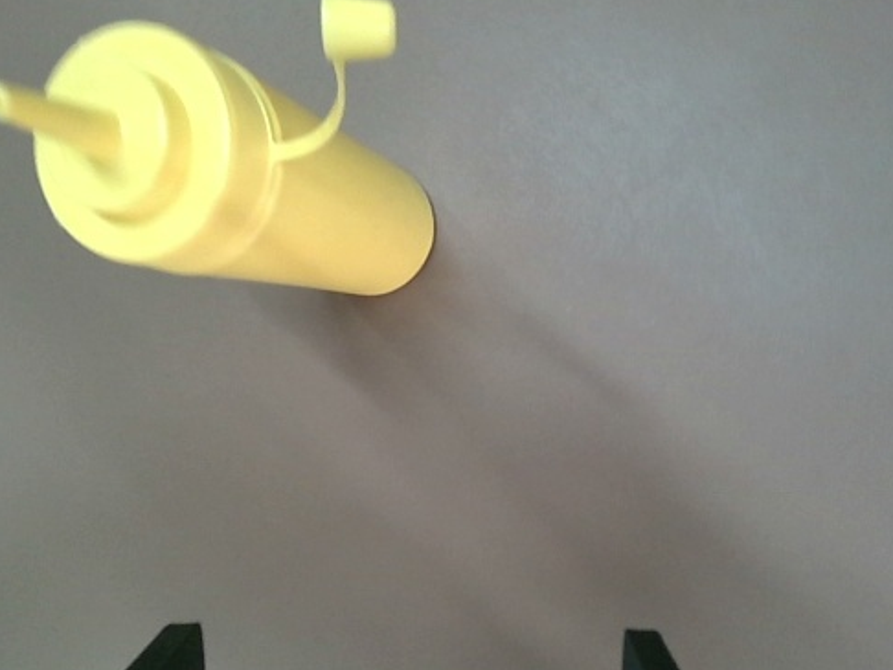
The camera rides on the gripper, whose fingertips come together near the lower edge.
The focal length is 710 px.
* **the yellow bottle seen at 225,178 depth (from camera):** 0.181m
* **Camera frame vertical offset sign from the gripper axis for the yellow bottle seen at 225,178:** up
* **the yellow bottle seen at 225,178 left/right of gripper:** left
